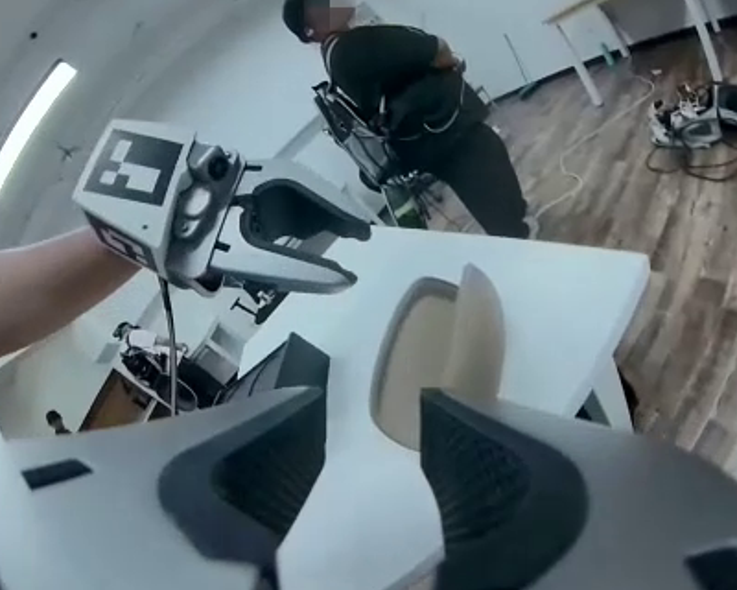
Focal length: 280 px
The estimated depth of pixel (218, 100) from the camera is 2.284 metres.
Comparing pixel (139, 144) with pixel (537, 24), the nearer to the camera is pixel (139, 144).
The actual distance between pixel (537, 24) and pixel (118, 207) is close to 3.497 metres.
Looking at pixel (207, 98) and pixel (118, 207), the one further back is pixel (207, 98).
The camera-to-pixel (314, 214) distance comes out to 0.206 metres.
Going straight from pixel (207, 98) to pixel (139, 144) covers 3.290 metres.
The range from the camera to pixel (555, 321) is 0.226 metres.
